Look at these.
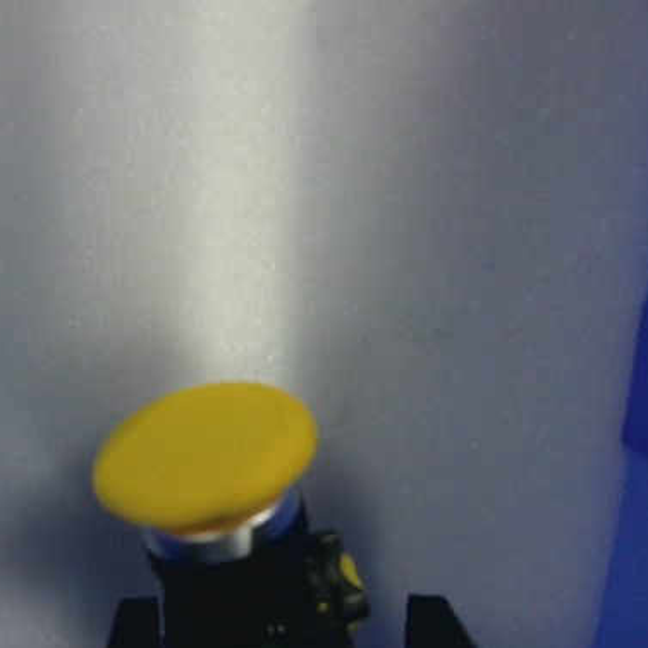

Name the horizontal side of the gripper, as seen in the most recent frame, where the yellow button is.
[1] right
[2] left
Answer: 2
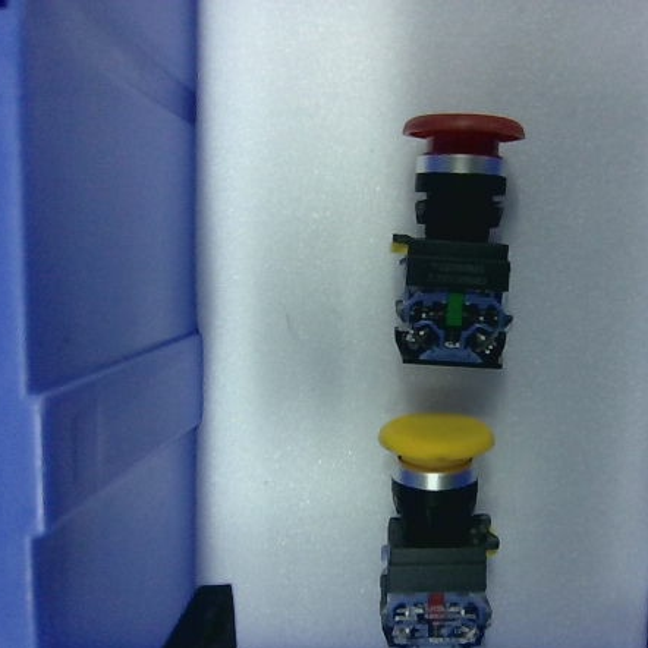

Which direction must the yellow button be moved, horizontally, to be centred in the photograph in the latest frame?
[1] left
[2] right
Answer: 1
